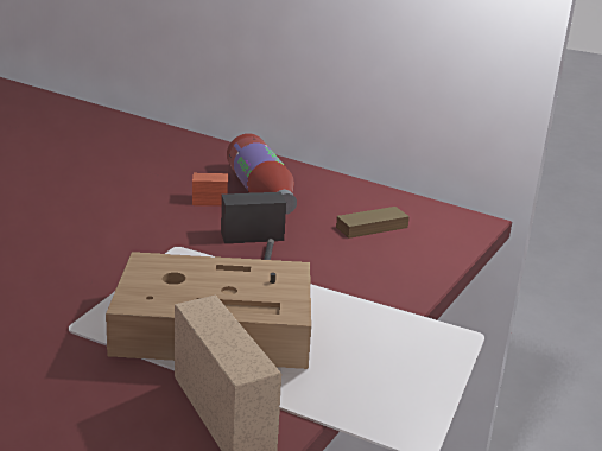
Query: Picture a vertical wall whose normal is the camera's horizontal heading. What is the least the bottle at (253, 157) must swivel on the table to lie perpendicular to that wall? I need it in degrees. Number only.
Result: 21
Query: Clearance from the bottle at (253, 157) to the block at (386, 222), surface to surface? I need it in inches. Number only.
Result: 2.1
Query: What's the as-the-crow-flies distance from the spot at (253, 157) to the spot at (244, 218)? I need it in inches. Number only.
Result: 5.8
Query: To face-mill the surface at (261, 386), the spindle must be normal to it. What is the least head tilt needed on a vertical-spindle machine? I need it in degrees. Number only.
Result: 89
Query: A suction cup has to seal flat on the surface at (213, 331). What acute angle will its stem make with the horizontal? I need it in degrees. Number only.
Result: 90
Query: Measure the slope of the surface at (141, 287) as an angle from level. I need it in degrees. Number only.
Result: 0
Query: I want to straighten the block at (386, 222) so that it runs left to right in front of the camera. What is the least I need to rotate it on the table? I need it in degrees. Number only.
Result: 27
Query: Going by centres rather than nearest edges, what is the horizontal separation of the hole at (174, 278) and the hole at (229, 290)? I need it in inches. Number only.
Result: 2.4
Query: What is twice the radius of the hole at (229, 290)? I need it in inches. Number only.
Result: 0.6
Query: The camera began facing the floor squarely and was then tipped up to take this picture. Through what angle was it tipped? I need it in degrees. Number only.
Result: 64
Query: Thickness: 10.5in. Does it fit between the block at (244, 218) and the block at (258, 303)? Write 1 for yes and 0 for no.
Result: 0
